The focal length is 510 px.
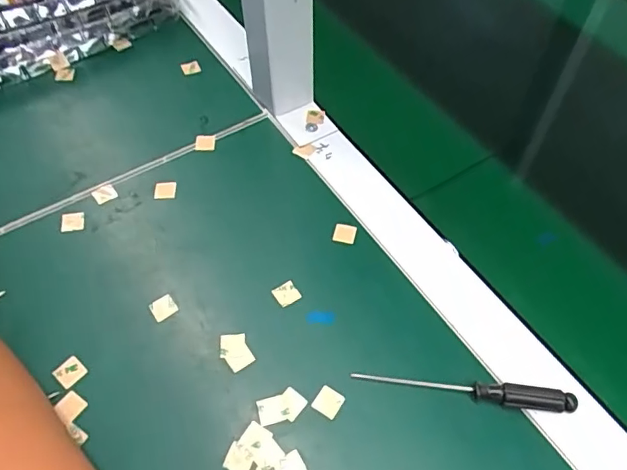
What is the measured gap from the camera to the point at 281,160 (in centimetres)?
42.2

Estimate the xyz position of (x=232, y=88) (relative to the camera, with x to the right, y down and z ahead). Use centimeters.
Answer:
(-7.4, -13.4, 47.4)

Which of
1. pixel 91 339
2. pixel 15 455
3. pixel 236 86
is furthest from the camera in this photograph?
pixel 236 86

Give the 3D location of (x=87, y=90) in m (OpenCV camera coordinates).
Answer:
(-0.206, -0.132, 0.481)

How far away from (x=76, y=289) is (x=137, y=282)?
42 millimetres

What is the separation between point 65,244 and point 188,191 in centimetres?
9.5

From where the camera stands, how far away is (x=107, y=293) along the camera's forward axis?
361 mm

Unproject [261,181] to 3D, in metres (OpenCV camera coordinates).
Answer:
(-0.041, -0.043, 0.410)

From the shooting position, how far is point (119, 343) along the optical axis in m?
0.340

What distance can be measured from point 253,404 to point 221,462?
0.118 ft

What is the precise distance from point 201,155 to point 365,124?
0.998 feet

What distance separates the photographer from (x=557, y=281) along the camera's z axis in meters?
0.372

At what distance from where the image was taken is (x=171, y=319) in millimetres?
349

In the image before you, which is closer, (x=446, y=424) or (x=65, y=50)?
(x=446, y=424)

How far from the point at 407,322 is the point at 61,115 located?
0.349 m

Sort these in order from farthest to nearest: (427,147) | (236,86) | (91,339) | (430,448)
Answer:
(427,147) > (236,86) > (91,339) > (430,448)

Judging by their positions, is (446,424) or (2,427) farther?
(446,424)

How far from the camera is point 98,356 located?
13.18 inches

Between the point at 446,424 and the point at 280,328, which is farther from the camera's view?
the point at 280,328

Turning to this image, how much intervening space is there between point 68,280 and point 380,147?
1.525 feet

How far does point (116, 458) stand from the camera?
29.9cm

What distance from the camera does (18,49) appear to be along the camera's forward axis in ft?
1.517

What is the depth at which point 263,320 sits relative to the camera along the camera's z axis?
1.130 ft
